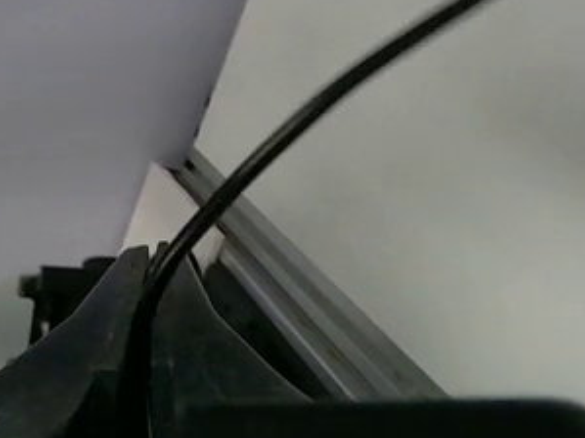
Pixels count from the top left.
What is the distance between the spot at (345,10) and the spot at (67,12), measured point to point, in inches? around 10.4 inches
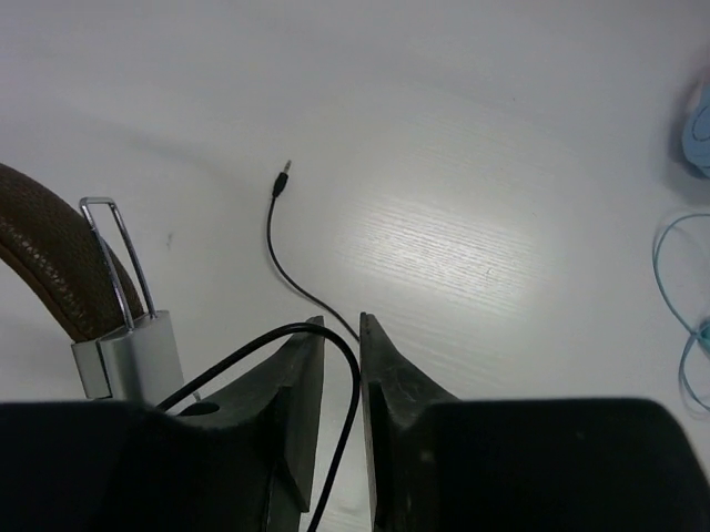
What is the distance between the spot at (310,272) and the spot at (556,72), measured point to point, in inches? around 11.2 inches
